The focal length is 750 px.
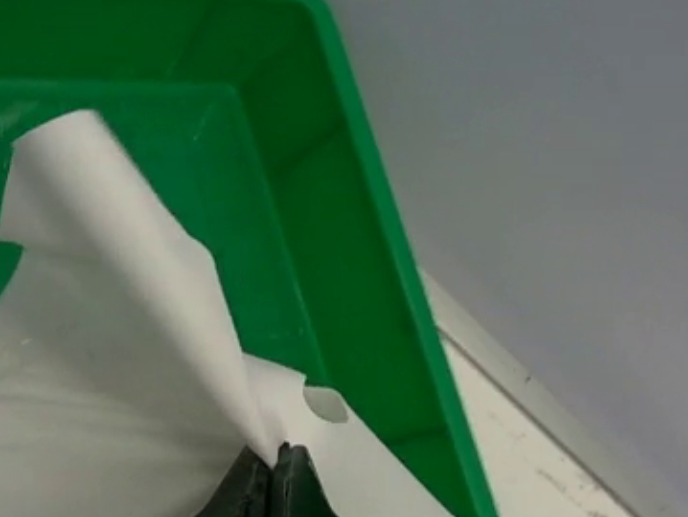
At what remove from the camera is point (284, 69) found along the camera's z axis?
0.318m

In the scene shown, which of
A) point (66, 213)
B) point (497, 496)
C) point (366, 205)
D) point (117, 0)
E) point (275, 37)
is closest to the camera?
point (66, 213)

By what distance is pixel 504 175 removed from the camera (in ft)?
1.115

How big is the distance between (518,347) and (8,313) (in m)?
0.297

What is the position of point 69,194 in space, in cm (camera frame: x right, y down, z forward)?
(-5.9, -1.4, 16.2)

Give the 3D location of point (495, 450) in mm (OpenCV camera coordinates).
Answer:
(76, 97, 368)

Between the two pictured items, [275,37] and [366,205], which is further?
[275,37]

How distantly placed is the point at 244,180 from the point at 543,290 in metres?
0.157

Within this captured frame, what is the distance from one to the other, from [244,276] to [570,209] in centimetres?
14.6

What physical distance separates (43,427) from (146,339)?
33 mm

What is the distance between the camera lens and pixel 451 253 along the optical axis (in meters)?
0.385

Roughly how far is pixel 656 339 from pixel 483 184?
0.382 ft

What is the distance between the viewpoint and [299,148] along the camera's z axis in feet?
1.039

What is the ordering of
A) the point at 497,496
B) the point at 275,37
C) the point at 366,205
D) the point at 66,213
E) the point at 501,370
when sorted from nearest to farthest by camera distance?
1. the point at 66,213
2. the point at 366,205
3. the point at 275,37
4. the point at 497,496
5. the point at 501,370

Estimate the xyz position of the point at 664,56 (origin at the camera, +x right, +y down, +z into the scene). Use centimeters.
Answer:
(11.3, -7.1, 27.4)

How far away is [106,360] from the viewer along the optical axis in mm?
170

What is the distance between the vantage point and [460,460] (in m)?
0.269

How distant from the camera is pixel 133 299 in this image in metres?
0.165

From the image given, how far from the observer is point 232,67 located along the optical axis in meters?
0.328

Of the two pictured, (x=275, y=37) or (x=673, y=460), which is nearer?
(x=275, y=37)

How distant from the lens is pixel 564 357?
400 mm

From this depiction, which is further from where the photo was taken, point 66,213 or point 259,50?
point 259,50
